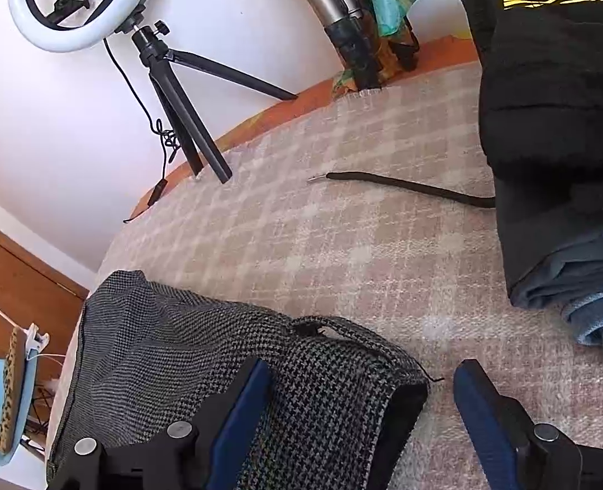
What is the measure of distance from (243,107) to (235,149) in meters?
0.10

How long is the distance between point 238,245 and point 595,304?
0.766ft

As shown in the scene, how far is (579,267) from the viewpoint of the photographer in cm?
6.4

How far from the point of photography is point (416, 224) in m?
0.16

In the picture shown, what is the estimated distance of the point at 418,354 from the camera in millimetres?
127

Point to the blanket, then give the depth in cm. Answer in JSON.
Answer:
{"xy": [381, 218], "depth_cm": 18.2}

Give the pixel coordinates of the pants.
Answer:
[269, 364]

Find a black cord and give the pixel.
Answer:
(408,185)

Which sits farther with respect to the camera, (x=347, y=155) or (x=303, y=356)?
(x=347, y=155)

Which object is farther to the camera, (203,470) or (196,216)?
(196,216)

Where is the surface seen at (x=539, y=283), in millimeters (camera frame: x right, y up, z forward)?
(60, -9, 73)

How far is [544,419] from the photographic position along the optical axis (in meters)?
0.08

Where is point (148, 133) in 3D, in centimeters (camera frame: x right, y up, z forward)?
(-27.5, 19.7, 54.9)

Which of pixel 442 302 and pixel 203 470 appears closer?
pixel 203 470

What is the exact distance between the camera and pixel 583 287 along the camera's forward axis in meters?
0.07

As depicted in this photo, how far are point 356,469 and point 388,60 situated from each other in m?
0.30

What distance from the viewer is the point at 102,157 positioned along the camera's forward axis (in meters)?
0.65

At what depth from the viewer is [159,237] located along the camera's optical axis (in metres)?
0.41

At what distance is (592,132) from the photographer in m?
0.05
